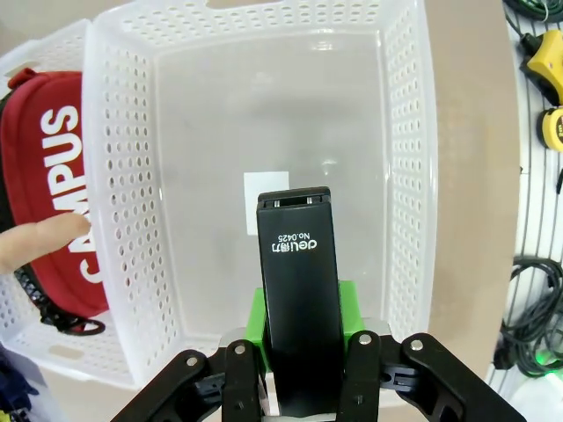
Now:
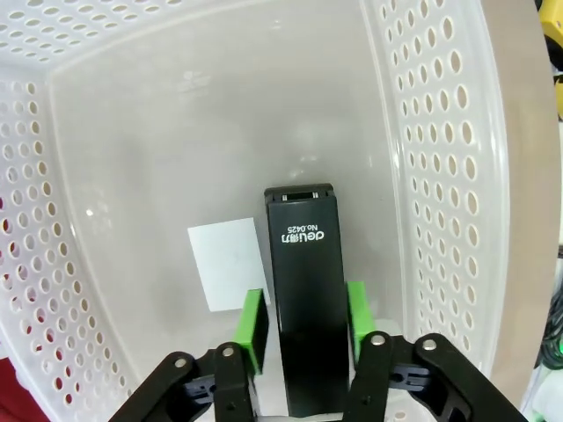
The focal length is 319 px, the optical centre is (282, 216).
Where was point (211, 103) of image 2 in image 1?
[272, 102]
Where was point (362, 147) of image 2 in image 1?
[363, 150]
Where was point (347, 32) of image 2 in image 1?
[367, 74]
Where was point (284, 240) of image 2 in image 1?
moved
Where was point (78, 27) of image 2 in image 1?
[193, 31]
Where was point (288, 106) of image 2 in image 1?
[320, 115]
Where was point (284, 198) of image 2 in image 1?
moved
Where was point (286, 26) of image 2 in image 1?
[329, 63]
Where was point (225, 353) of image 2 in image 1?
on the gripper
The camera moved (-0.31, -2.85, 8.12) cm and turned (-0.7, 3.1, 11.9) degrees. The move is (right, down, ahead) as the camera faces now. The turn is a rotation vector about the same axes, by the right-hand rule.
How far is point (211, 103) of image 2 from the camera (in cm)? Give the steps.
Same point in image 1: (272, 102)
Lens distortion: too large to triangulate
Depth by eye ≈ 14.7 cm
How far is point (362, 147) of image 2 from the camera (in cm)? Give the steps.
Same point in image 1: (363, 150)
Lens distortion: small
Corrected for the turn = (363, 150) rotated by (0.7, -3.1, -11.9) degrees = (330, 133)
Disparity in x = 330 − 362 = -32 px
Pixels from centre = 330 − 282 = 48 px
Depth = (focal length × move right − pixels from centre × move ahead) ÷ disparity = (319 × (-0.31) − 48 × 8.12) ÷ (-32) = (-98.89 − 389.76) ÷ (-32) = -488.65 ÷ (-32) = 15.3 cm
